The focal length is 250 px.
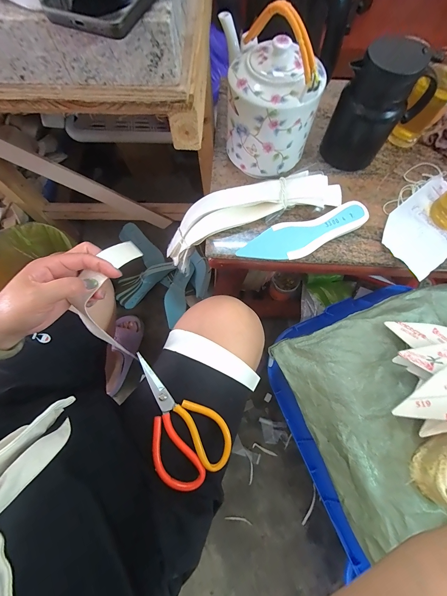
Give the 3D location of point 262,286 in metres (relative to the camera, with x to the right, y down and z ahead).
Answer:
(0.126, -0.038, 0.813)

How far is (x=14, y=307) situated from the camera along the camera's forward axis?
0.829ft

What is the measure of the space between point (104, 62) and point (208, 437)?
1.579 ft

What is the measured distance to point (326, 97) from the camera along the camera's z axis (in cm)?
60.8

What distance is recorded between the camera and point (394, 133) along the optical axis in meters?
0.547

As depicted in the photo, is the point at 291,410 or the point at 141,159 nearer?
the point at 291,410

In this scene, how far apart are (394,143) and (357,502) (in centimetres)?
71.0

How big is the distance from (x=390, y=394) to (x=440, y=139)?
1.777ft

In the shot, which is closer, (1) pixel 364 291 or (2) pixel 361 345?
(2) pixel 361 345

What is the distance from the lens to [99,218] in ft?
2.761

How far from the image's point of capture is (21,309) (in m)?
0.251

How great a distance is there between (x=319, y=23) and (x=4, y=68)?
0.459 meters

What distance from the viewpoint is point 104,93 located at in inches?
10.81

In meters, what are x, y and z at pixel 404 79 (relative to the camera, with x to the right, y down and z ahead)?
(0.278, -0.336, 0.388)

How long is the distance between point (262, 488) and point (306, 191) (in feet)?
2.665

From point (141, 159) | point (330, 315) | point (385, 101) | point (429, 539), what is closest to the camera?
point (429, 539)

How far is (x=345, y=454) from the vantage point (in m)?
0.434

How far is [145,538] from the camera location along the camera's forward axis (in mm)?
306

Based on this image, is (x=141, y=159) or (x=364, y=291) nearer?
(x=364, y=291)

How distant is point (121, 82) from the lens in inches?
10.70

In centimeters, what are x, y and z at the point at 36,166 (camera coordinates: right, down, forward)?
(-45.0, -31.7, 60.9)

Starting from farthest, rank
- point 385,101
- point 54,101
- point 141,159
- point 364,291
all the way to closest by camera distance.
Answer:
point 141,159 > point 364,291 > point 385,101 > point 54,101

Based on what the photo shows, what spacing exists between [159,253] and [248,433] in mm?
684
